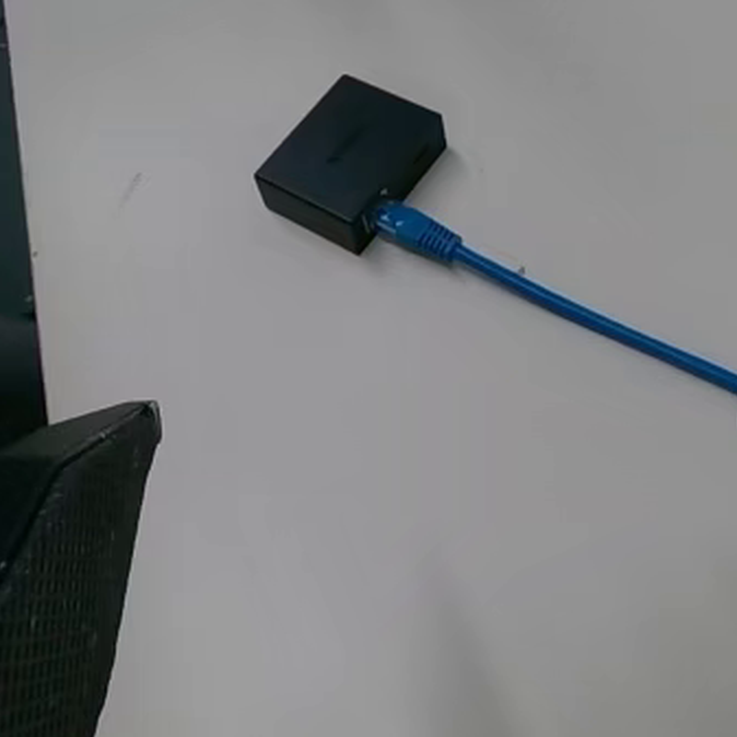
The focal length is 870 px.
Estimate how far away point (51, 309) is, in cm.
30.3
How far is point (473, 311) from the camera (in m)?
0.27
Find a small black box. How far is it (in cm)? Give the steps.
Location: (366, 145)
Endpoints: (300, 222), (401, 99)
Apparent size = √((401 − 300)² + (222 − 99)²) = 159 px
True size ≈ 5.5 cm
Depth = focal length × true size / apparent size = 870 × 5.5 / 159 = 30.1 cm
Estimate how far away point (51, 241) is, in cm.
31.7
